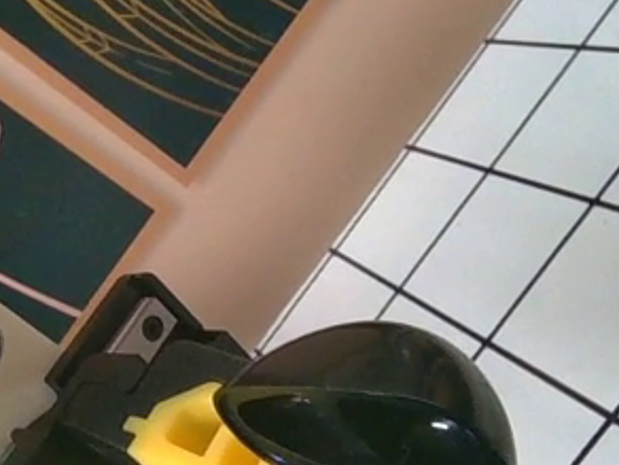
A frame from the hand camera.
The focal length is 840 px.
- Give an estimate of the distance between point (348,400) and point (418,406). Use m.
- Approximately 0.010 meters.
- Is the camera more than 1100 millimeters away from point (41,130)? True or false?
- False
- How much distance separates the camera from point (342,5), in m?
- Estimated at 0.717 meters.
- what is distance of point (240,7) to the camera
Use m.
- 0.684 meters, roughly.
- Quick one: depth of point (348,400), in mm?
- Roughly 103 millimeters.
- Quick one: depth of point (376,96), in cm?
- The depth is 74.3 centimeters.
